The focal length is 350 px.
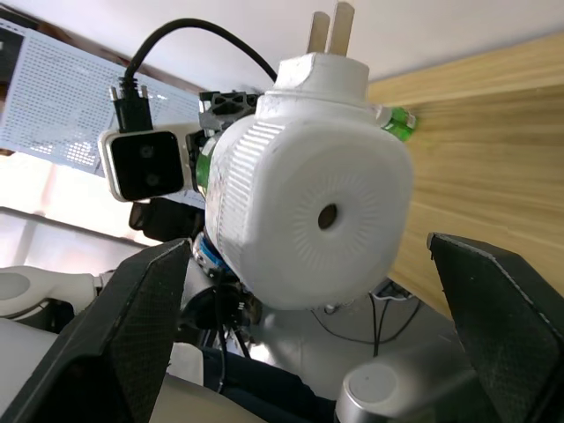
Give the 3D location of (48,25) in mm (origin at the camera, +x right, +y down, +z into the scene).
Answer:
(-830, -670, 1188)

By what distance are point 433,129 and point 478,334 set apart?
0.413 meters

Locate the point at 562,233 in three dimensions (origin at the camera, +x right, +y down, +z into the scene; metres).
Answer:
(0.214, 0.015, 0.259)

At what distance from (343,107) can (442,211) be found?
0.330m

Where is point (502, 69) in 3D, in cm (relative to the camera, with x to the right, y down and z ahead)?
(23.8, -15.7, 36.5)

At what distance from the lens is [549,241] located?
266 mm

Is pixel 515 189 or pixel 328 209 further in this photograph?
pixel 515 189

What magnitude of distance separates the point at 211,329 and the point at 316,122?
13.51 inches

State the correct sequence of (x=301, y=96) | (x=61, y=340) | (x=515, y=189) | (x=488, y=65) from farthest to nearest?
(x=488, y=65) > (x=515, y=189) > (x=301, y=96) > (x=61, y=340)

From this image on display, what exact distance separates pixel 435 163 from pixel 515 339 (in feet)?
1.266

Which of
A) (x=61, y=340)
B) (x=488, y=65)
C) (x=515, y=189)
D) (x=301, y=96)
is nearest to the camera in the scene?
(x=61, y=340)

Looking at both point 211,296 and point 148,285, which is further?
point 211,296

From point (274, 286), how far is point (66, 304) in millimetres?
288

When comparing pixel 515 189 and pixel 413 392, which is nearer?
pixel 515 189

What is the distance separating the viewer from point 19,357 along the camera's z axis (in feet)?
0.771

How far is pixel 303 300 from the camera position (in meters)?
0.099

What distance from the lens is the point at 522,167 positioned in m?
0.309

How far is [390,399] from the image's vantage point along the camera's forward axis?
1.251 feet

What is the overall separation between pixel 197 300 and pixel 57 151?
127.9 centimetres

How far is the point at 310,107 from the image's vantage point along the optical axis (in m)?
0.092

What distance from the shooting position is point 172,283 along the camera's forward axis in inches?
3.42

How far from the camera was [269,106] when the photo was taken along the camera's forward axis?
9.9 cm

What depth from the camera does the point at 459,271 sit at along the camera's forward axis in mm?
88
